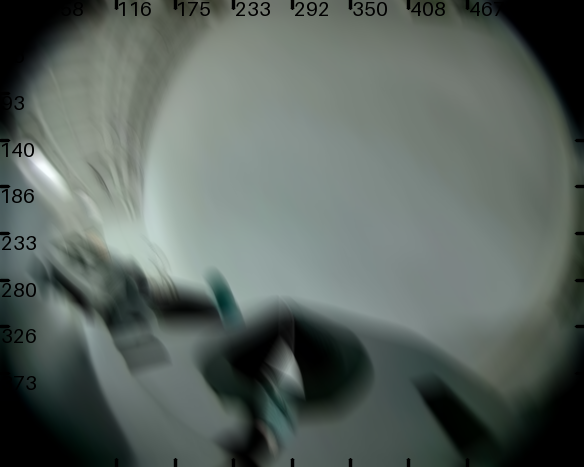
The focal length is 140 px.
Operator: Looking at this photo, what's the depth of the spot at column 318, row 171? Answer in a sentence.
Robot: Looking through the camera, the spot at column 318, row 171 is about 222 millimetres away.
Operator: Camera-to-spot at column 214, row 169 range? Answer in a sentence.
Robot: The picture puts the spot at column 214, row 169 at a depth of 353 millimetres.
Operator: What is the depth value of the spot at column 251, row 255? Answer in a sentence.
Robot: The camera's distance to the spot at column 251, row 255 comes out to 372 millimetres.
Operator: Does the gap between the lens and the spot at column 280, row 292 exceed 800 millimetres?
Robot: no
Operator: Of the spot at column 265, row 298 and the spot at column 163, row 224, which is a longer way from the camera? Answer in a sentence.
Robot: Comparing the spot at column 163, row 224 and the spot at column 265, row 298, the more distant object is the spot at column 163, row 224.
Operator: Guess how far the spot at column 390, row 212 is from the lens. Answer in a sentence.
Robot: The camera depth at the spot at column 390, row 212 is 184 millimetres.
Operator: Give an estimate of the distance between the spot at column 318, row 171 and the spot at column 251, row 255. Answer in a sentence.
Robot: The straight-line distance between the spot at column 318, row 171 and the spot at column 251, row 255 is 275 millimetres.
